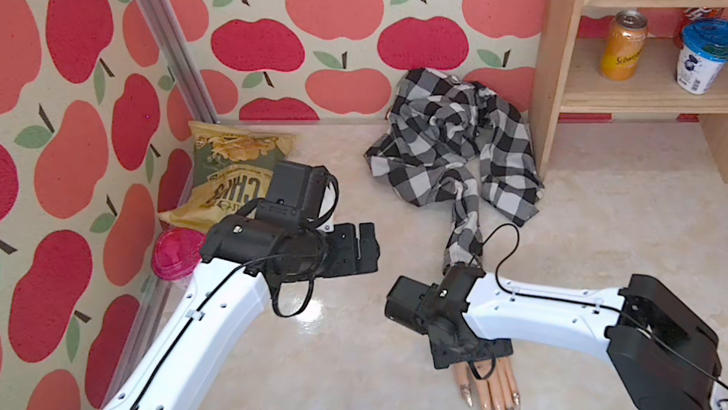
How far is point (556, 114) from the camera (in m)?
0.976
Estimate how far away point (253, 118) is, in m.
1.267
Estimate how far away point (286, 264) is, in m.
0.549
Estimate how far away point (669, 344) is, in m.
0.538
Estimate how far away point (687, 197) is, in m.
1.117
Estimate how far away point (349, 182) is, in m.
1.138
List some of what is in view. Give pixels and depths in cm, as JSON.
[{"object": "orange soda can", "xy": [625, 35], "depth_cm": 93.3}]
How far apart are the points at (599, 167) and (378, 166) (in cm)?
46.0
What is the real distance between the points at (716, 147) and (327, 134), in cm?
84.3
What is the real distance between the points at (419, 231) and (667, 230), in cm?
48.4
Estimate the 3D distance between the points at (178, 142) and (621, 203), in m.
0.928
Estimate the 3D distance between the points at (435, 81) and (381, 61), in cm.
12.2
